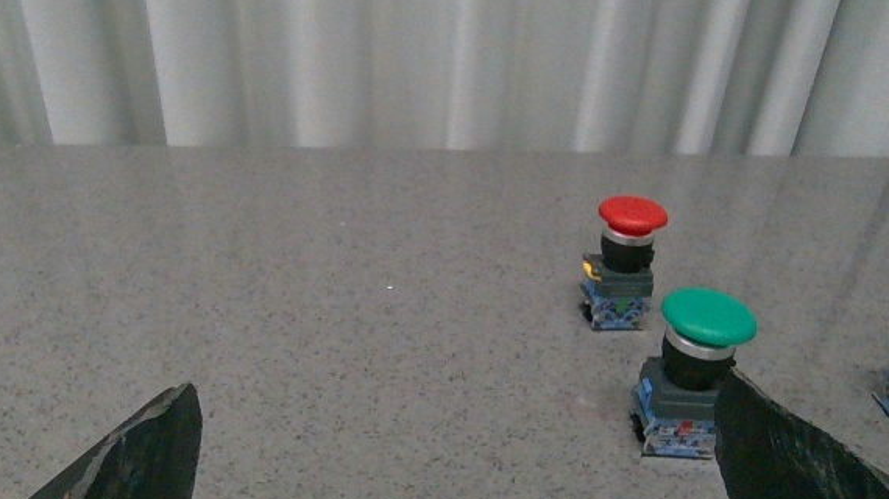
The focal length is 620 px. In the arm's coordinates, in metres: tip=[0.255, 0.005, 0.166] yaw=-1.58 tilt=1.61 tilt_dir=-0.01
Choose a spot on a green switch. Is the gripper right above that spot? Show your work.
Green switch: pixel (707, 322)
Where the gripper would land: below the image
Offset right in the image ≈ 0.128 m
Offset up in the image ≈ 0.141 m
Image right, in the arm's axes = (cos(yaw), sin(yaw)) = (cos(-1.58), sin(-1.58)) = (-0.009, -1.000)
Image up, in the arm's axes = (-sin(yaw), cos(yaw)) = (1.000, -0.009)
Move = offset right · image right + offset up · image up = 0.128 · (-0.009, -1.000) + 0.141 · (1.000, -0.009) = (0.140, -0.129) m
New position = tip + move = (0.255, 0.005) + (0.140, -0.129) = (0.395, -0.124) m
Length of the move = √(0.140² + (-0.129)²) = 0.190 m
Lined up (within 0.02 m)? 0.190 ≥ 0.02, so no
